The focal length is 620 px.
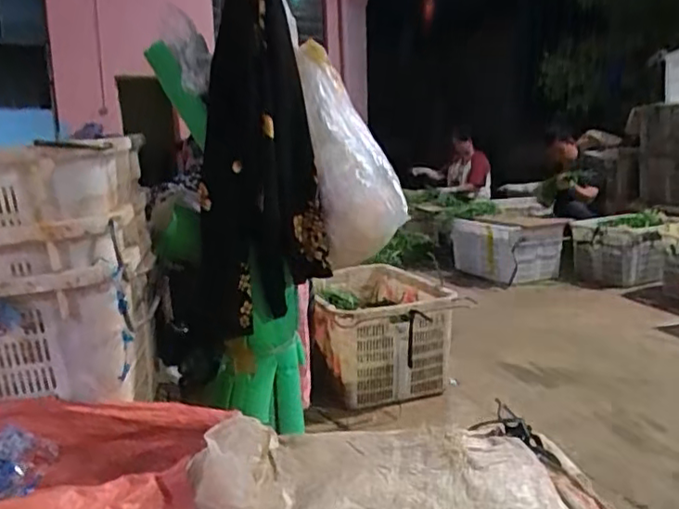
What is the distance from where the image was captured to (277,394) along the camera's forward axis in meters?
1.427

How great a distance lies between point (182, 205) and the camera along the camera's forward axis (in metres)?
1.208

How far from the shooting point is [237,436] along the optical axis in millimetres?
935

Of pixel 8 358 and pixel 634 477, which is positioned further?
pixel 634 477

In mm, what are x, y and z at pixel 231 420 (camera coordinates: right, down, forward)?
(-170, 261, 984)

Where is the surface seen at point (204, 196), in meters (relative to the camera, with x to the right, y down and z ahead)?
(-0.250, -0.107, 1.155)

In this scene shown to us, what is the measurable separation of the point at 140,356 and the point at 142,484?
0.275 meters

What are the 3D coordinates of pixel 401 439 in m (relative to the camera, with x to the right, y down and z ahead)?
(0.100, 0.301, 1.015)

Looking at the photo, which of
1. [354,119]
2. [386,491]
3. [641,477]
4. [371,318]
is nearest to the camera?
[386,491]

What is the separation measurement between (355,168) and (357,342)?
1102 mm

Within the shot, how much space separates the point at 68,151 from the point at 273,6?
1.251ft

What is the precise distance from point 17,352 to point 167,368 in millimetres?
660

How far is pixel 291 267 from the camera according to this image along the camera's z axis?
124.9 centimetres

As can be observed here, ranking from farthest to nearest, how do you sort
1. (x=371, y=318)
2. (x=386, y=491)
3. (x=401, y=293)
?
(x=401, y=293) > (x=371, y=318) > (x=386, y=491)

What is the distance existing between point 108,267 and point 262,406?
580 mm

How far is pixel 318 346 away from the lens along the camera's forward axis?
2.257 metres

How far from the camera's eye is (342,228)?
4.035 ft

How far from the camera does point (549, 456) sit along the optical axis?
1051mm

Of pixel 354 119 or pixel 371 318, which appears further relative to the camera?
pixel 371 318

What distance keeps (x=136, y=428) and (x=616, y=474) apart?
1.470 m

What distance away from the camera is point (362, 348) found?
7.243ft

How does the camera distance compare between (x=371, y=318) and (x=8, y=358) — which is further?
(x=371, y=318)

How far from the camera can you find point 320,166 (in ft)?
3.880
